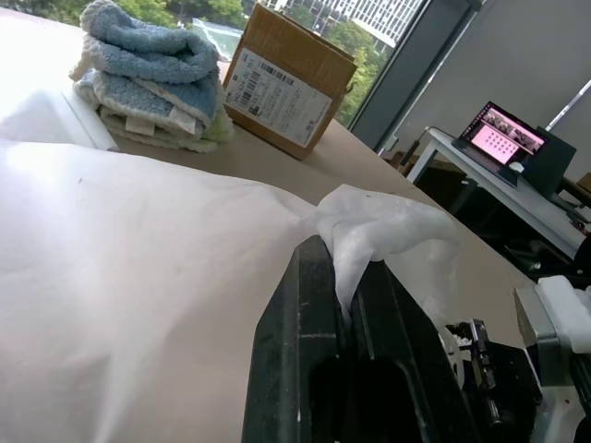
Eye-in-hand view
<question>Can you tell how far the spot at pixel column 332, row 245 is from the camera?
A) 0.037 m
B) 0.080 m</question>
<answer>B</answer>
<question>Is distance camera to the spot at pixel column 410, row 227 smaller than 0.04 m?
A) Yes
B) No</question>
<answer>B</answer>
<question>I need the actual distance from the spot at pixel column 82, row 79 to the spot at pixel column 55, row 95, not the on-screen one.</question>
<answer>0.026 m.</answer>
<question>The spot at pixel column 55, row 95 or the spot at pixel column 212, row 269, farther from camera?
A) the spot at pixel column 212, row 269
B) the spot at pixel column 55, row 95</question>
<answer>B</answer>
<question>Roughly how far is the spot at pixel column 410, row 227 from the spot at pixel column 377, row 311 in the actual scene?
A) 0.033 m
B) 0.015 m</question>
<answer>A</answer>
